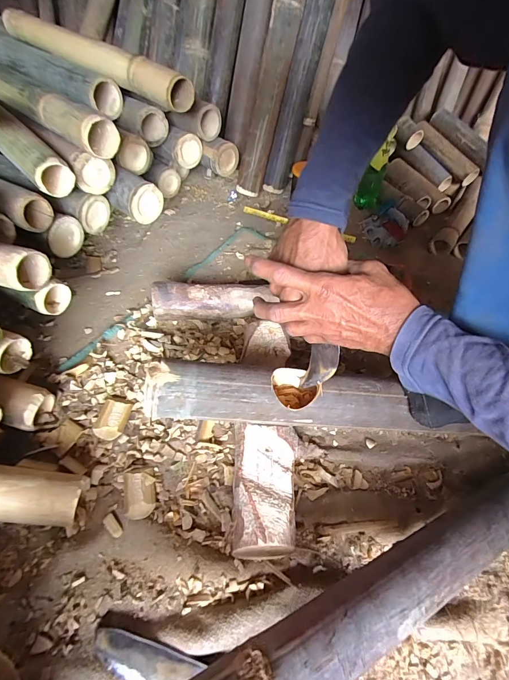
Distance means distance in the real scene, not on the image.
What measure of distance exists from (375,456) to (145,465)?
31.6 centimetres

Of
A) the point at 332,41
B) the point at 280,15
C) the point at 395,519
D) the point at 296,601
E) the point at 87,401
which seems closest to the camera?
the point at 296,601

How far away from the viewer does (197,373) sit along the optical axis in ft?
1.268

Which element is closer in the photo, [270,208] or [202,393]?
[202,393]

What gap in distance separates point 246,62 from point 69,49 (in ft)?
1.282

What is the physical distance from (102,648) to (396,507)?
1.171 feet

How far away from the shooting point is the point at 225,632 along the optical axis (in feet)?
1.097

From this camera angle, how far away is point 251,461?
1.309ft

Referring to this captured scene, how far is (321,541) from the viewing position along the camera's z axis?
398 mm

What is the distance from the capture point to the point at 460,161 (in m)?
0.851

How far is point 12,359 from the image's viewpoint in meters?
0.447

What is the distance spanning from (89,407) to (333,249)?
0.405 meters

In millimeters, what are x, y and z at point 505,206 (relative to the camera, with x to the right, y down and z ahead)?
(184, -98, 233)

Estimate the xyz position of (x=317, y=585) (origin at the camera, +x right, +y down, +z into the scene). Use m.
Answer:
(0.070, 0.273, 0.366)

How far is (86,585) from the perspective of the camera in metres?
0.361

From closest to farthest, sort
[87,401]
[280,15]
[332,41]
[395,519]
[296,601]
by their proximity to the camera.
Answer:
[296,601]
[395,519]
[87,401]
[280,15]
[332,41]

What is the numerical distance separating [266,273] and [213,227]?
1.689 feet

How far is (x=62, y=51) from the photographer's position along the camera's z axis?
70.7 cm

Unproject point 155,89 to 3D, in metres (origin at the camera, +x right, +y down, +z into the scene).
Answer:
(-0.174, -0.439, 0.563)

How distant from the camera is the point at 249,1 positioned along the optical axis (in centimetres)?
72.8

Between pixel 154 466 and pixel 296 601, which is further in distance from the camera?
pixel 154 466

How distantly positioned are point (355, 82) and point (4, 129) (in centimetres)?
54.9
